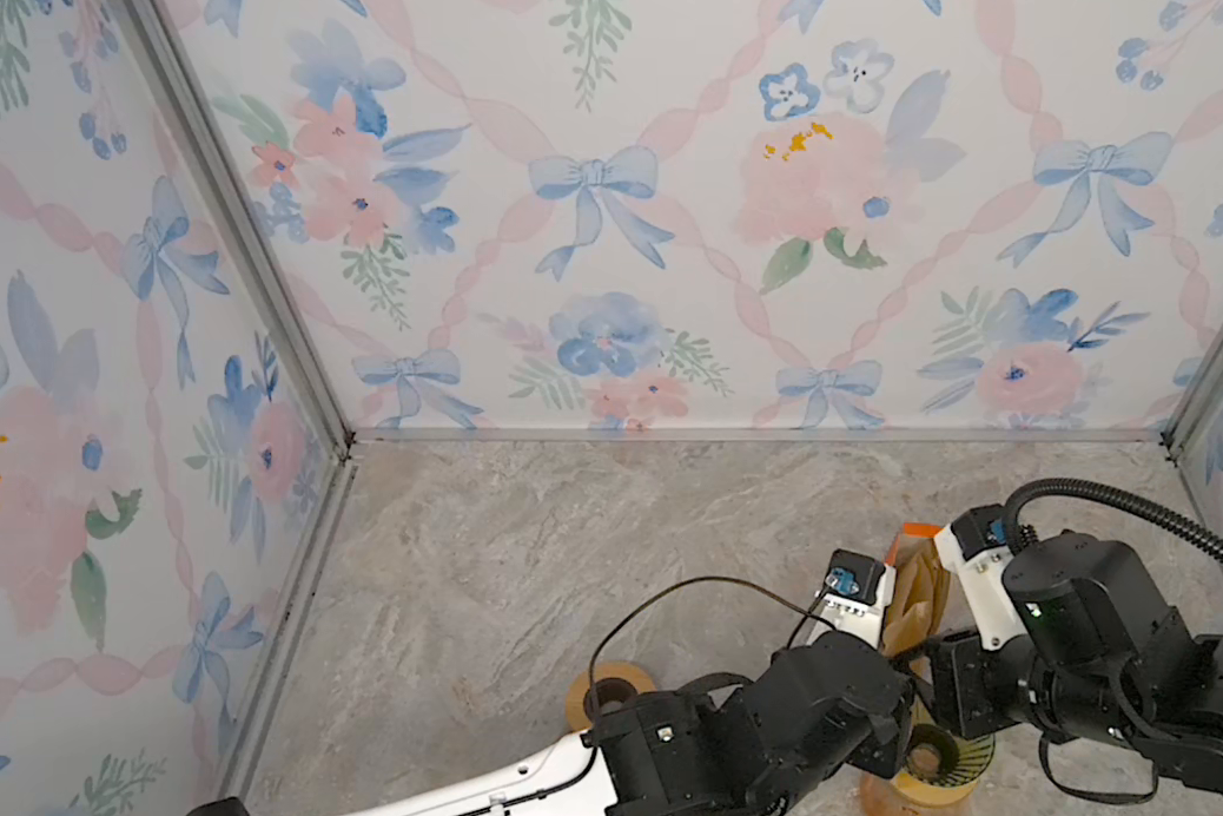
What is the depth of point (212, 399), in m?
0.982
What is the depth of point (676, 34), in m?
0.890
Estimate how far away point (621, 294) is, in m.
1.116
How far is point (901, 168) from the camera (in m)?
0.994
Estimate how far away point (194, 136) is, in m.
0.912
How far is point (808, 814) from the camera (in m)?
0.903
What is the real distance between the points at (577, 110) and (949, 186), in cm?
42.4
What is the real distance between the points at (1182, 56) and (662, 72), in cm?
53.1
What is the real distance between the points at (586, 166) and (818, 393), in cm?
44.4
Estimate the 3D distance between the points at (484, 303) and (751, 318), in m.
0.341
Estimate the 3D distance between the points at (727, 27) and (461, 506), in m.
0.652
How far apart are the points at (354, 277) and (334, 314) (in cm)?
6.9
